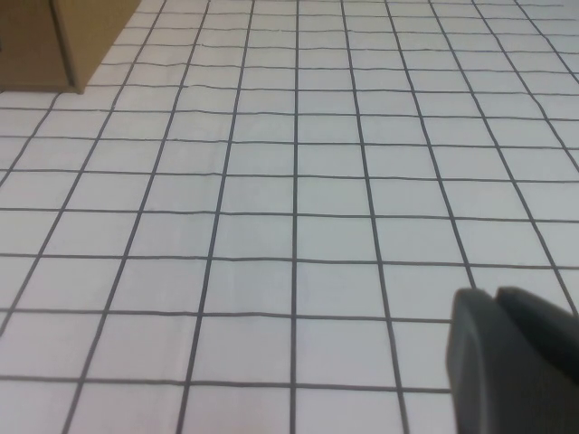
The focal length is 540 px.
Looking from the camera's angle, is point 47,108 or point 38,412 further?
point 47,108

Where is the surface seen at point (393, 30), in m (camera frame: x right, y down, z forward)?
(0.108, -0.188, 0.535)

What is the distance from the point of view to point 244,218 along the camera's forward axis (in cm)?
33.1

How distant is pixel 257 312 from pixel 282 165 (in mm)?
127

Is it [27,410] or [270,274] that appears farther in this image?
[270,274]

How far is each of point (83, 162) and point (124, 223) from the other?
0.241ft

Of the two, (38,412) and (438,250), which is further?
(438,250)

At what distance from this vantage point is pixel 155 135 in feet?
1.305

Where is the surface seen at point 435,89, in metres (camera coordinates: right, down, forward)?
(0.125, -0.110, 0.449)

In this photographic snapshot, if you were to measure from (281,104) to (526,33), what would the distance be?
270 millimetres

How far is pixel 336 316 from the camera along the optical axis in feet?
0.908

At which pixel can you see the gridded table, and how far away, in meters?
[289,181], 0.359 meters

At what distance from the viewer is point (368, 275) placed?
0.974 feet

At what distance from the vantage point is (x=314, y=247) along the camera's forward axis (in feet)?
1.026

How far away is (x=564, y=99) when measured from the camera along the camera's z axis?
437 millimetres

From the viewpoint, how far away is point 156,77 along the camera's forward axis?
462 mm

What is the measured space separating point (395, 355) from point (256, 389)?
0.222ft

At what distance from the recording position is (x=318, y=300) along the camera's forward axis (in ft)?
0.931
